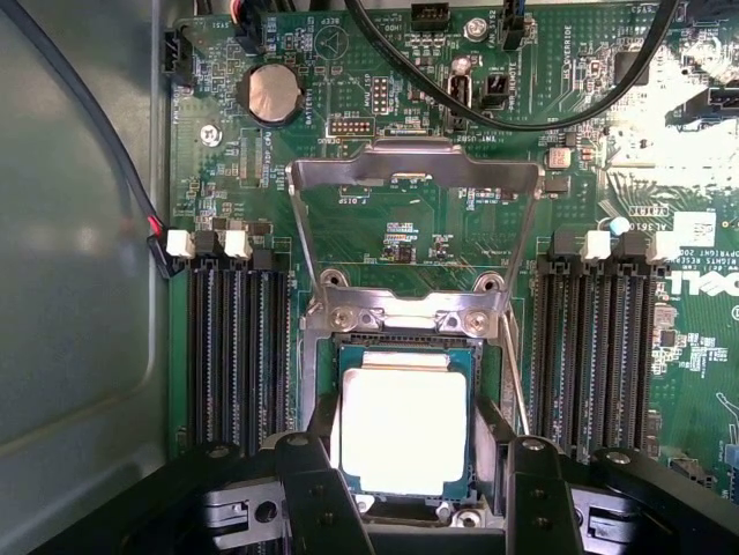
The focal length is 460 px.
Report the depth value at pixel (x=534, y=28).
6.1 in
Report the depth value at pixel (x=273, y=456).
4.1 in
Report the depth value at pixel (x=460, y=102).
5.3 in
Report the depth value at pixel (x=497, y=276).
6.2 in
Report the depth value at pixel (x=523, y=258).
6.2 in
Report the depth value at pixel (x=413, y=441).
5.8 in
